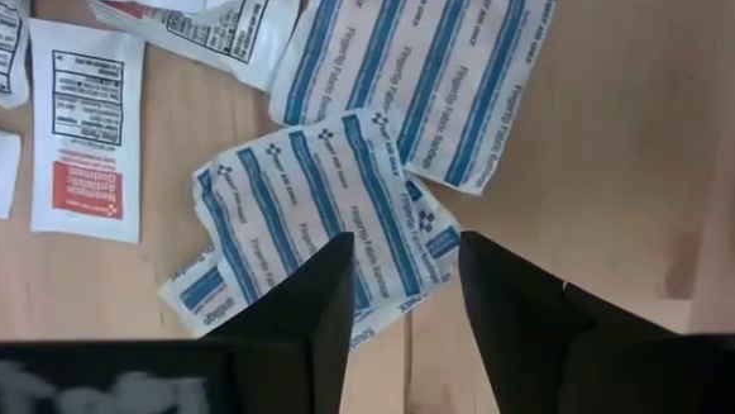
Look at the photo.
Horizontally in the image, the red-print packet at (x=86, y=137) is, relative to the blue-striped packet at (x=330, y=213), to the left.
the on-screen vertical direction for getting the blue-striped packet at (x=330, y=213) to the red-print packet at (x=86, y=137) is up
